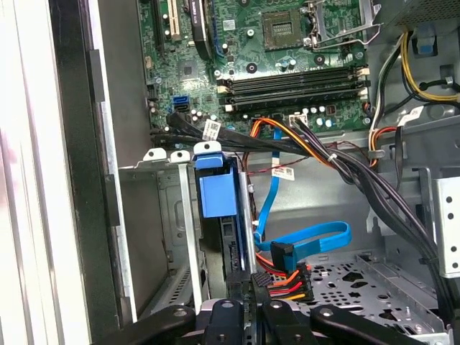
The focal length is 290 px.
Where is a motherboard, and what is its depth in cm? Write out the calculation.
Position in the image: (232, 62)
Edges: (144, 66), (366, 66)
Apparent span = 366 − 144 = 222 px
Real span ≈ 24.3 cm
Depth = focal length × real span / apparent span = 290 × 24.3 / 222 = 31.7 cm
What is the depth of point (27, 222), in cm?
35.6
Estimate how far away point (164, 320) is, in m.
0.10
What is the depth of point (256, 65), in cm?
31.8
